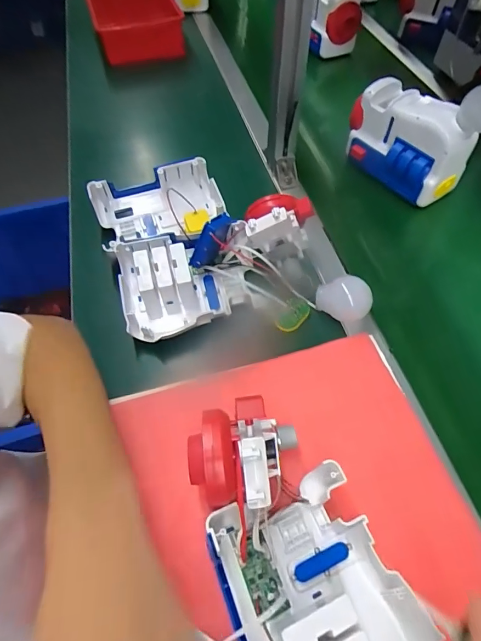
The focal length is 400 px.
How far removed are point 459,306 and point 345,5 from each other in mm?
843

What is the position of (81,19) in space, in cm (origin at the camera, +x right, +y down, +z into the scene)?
(-53.6, -101.9, 128.1)

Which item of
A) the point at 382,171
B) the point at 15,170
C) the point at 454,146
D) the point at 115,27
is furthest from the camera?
the point at 15,170

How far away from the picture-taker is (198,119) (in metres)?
1.034

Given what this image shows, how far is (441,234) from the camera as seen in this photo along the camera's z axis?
1082 mm

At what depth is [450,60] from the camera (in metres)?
0.769

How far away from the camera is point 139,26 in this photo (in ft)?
2.607

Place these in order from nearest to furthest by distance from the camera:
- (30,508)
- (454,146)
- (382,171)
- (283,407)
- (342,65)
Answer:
1. (30,508)
2. (283,407)
3. (454,146)
4. (382,171)
5. (342,65)

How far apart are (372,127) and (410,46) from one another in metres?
0.466

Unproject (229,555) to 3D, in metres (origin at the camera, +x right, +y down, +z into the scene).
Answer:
(-0.009, 0.209, 0.375)

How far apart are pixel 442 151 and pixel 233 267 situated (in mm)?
346

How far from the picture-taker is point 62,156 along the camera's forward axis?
213.0 centimetres

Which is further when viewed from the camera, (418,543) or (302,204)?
(302,204)

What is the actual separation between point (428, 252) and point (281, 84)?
75.4 centimetres

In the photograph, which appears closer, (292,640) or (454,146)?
(292,640)

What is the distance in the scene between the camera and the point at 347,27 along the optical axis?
78.2 cm

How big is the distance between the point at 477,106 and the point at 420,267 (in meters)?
0.695

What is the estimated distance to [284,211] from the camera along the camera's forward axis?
1.646 feet

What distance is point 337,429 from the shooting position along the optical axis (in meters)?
0.447

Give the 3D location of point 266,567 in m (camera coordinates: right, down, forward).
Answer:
(0.024, 0.220, 0.374)

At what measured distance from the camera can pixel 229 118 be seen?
97.4 centimetres

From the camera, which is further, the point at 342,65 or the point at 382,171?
the point at 342,65

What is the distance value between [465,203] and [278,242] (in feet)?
2.353
